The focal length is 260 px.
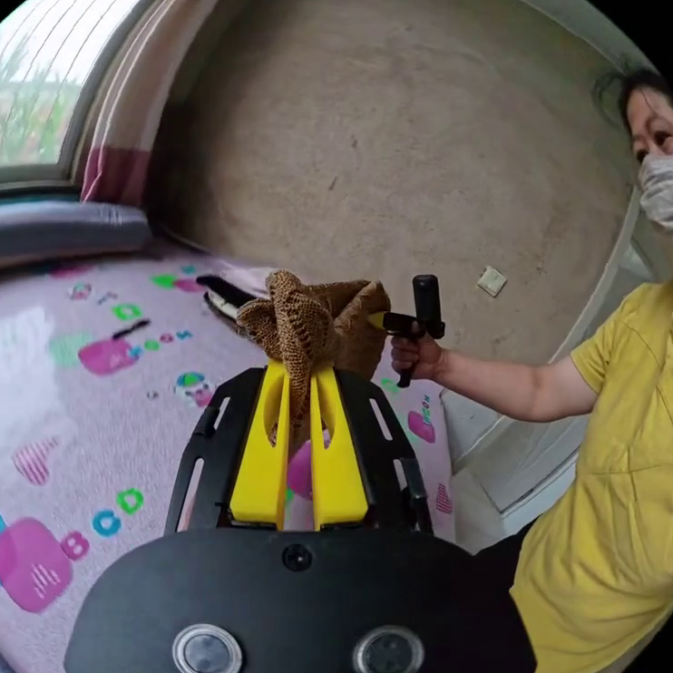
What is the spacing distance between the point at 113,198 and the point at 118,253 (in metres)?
0.35

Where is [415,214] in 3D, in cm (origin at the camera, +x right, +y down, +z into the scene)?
(39.5, -60.0, 116.4)

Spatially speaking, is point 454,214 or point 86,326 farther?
point 454,214

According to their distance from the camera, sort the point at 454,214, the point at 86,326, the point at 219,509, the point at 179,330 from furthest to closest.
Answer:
1. the point at 454,214
2. the point at 179,330
3. the point at 86,326
4. the point at 219,509

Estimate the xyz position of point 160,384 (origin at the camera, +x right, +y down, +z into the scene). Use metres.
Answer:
(-0.417, 0.105, 0.506)

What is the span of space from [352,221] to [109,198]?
1.34 m

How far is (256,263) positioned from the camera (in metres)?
1.41

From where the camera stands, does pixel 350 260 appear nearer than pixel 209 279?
No

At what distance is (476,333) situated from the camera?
1244 millimetres

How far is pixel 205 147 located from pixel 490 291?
1.86 meters

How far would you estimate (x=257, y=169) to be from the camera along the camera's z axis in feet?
4.10

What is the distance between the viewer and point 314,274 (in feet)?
4.46

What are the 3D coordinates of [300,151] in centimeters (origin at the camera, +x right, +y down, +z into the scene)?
(-16.6, -101.0, 118.5)

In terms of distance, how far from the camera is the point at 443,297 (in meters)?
1.22

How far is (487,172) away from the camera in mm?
1008

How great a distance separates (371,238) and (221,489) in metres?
1.32

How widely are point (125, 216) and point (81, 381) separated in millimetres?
1049

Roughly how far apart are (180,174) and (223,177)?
0.37m

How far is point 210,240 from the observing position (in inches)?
55.80

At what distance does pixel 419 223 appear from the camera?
1.17 metres

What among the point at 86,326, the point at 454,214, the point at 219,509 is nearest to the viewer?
the point at 219,509

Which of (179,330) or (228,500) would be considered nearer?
(228,500)

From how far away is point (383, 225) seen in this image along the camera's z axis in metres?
1.21
